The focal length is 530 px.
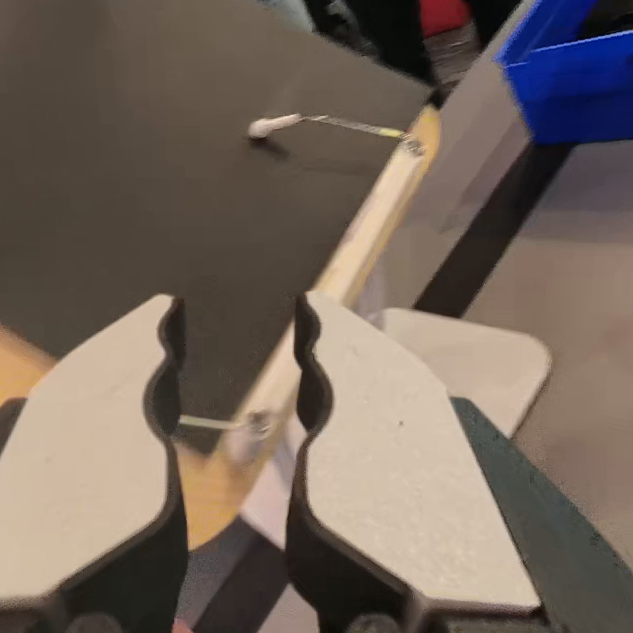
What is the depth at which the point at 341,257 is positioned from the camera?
11.11 inches

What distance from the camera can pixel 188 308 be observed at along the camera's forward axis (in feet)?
0.860

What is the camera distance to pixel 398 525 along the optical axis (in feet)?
0.235

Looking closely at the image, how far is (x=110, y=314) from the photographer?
0.250m

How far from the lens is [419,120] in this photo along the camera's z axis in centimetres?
36.5

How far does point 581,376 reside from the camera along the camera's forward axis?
0.386m

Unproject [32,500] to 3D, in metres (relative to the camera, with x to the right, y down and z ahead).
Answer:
(-0.040, 0.026, 0.067)

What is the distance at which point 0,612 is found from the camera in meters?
0.054

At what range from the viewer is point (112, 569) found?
0.061m

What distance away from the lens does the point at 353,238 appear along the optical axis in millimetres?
287

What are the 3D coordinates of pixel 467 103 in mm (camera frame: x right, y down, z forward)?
(168, -251, 686)
